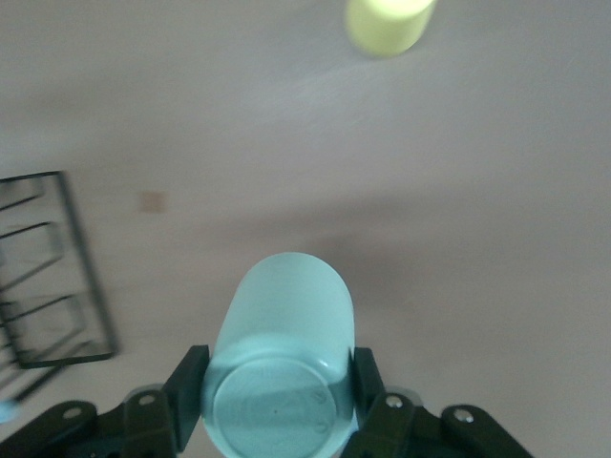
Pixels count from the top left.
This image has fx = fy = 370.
<question>From where the camera sits, does point (464, 39) lie nearer than point (346, 318)? Return a boolean.</question>
<answer>False</answer>
<question>What is the depth value of point (95, 411)?</question>
<answer>Approximately 10.7 cm</answer>
<question>Point (231, 372) is how far from the camera?</question>
<answer>Approximately 13.0 cm</answer>
<question>Is it point (331, 371) or point (387, 283) that's farther from the camera?</question>
<answer>Point (387, 283)</answer>
<question>If I drew a straight line from point (346, 318) to point (331, 371), how long would it be?</question>
<answer>Approximately 4.5 cm</answer>
